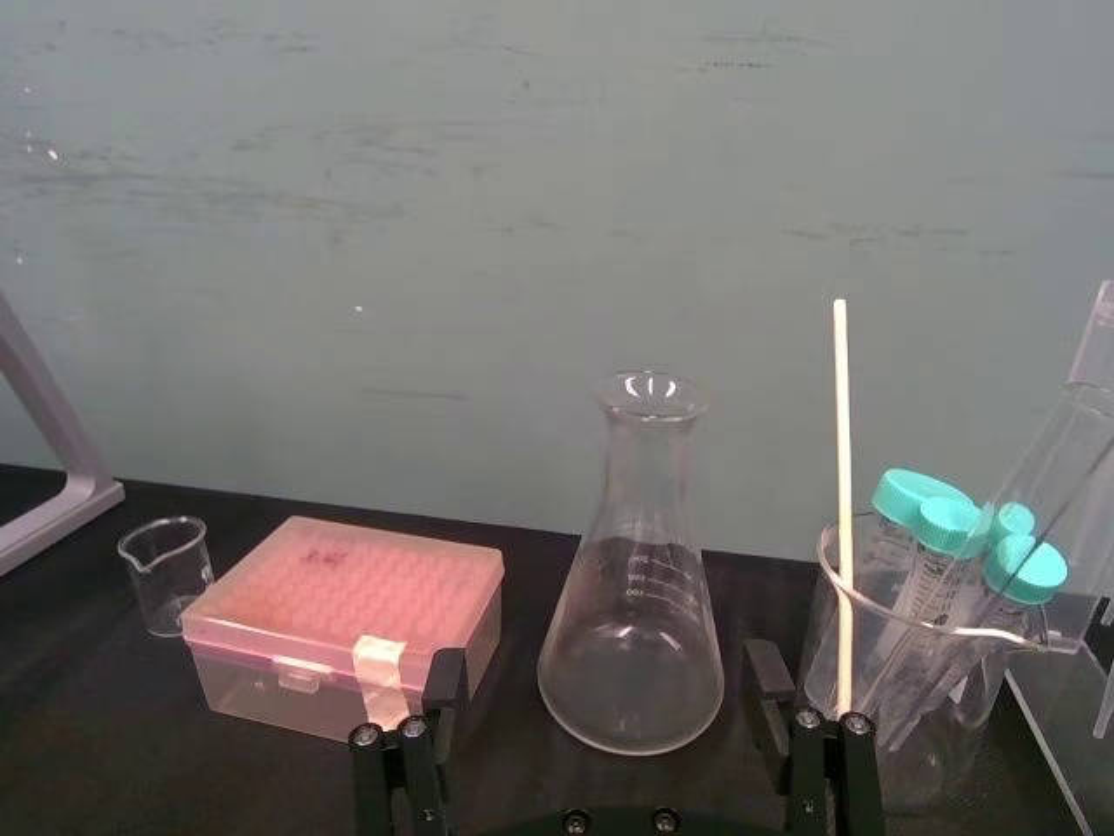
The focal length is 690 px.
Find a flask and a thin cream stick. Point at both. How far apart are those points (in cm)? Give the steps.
Flask: pixel (632, 577), depth ≈ 26.7 cm
Thin cream stick: pixel (845, 486), depth ≈ 27.1 cm
Gap in the image plane ≈ 9.1 cm
Depth gap = 27.1 - 26.7 = 0.4 cm
Straight-line distance = √(gap in the image plane² + depth gap²) = √(9.1² + 0.4²) = 9.1 cm
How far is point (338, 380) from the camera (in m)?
0.713
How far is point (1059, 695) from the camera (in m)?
0.310
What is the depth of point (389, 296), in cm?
66.3
